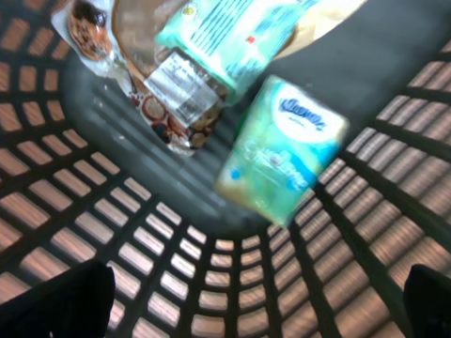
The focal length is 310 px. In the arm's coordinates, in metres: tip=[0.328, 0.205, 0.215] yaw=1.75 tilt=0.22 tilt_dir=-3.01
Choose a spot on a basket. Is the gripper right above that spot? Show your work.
Basket: at (431, 196)
Going straight down, the gripper lands at: (253, 192)
Gap right in the image ~ 0.092 m
Gap up in the image ~ 0.005 m
Image right, in the arm's axes = (cos(yaw), sin(yaw)) = (cos(1.75), sin(1.75)) = (-0.178, 0.984)
Image up, in the arm's axes = (-sin(yaw), cos(yaw)) = (-0.984, -0.178)
Move = gap right * image right + gap up * image up = 0.092 * (-0.178, 0.984) + 0.005 * (-0.984, -0.178) = (-0.021, 0.090) m
Goal = tip + move = (0.328, 0.205) + (-0.021, 0.090) = (0.307, 0.295) m
Distance to move = sqrt((-0.021)**2 + 0.090**2) = 0.092 m
Lined up (within 0.02 m)? 0.092 >= 0.02, so no
